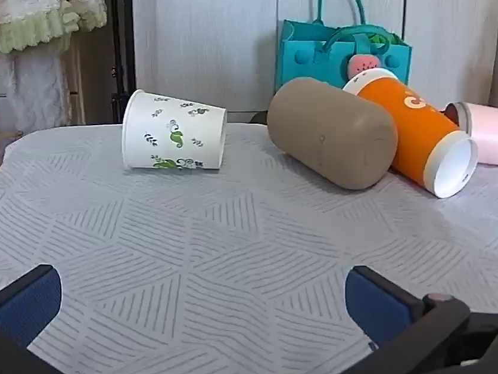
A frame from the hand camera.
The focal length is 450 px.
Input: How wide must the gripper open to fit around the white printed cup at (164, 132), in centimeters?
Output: around 5.8 cm
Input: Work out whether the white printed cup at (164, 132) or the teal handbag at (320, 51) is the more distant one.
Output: the teal handbag
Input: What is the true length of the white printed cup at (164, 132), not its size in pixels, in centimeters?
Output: around 8.3 cm
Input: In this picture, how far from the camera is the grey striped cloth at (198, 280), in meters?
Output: around 0.257 m
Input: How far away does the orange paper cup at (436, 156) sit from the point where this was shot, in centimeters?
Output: around 32.5 cm
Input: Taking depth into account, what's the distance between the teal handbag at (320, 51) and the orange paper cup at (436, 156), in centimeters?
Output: around 58.0 cm
